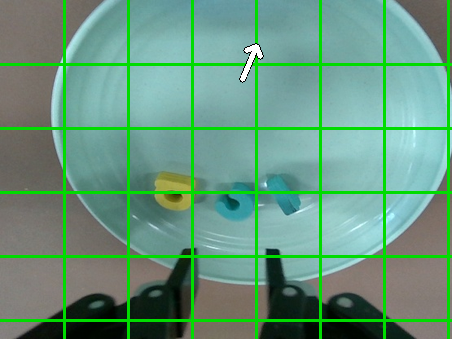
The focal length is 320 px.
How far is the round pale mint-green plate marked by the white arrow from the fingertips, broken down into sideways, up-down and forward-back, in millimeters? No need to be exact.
13 millimetres to the right, 111 millimetres up, 7 millimetres back

